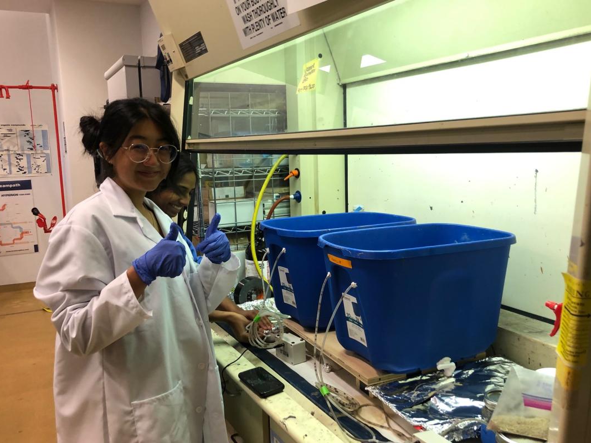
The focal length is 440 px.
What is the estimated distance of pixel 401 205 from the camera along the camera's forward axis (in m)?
1.85

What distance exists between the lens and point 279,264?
1508mm

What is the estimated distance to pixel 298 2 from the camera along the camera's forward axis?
37.2 inches

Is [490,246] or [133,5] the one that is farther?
[133,5]

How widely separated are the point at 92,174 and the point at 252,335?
134 inches

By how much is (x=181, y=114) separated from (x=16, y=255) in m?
4.01

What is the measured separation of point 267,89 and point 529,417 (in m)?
1.42

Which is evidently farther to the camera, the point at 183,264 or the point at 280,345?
the point at 280,345

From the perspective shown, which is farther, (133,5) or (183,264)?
(133,5)

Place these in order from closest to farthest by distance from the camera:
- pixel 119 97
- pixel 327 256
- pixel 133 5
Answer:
pixel 327 256
pixel 119 97
pixel 133 5

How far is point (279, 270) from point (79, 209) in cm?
68

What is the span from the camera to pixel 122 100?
1175 millimetres

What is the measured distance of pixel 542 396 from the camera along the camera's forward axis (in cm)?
89

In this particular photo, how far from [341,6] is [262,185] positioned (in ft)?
4.62

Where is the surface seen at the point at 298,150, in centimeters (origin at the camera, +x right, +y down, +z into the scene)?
(1, -19, 120)

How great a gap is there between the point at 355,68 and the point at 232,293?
106 cm

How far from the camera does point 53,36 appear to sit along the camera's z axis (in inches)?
162

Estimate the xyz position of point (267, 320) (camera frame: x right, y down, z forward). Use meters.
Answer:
(-0.09, 0.33, 1.49)

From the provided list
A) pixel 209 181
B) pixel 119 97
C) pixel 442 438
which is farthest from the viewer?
pixel 119 97

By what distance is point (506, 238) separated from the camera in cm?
113

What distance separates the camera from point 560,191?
128 cm

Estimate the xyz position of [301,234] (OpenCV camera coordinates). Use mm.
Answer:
(19, 40, 1378)

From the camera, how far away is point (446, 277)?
1.09m
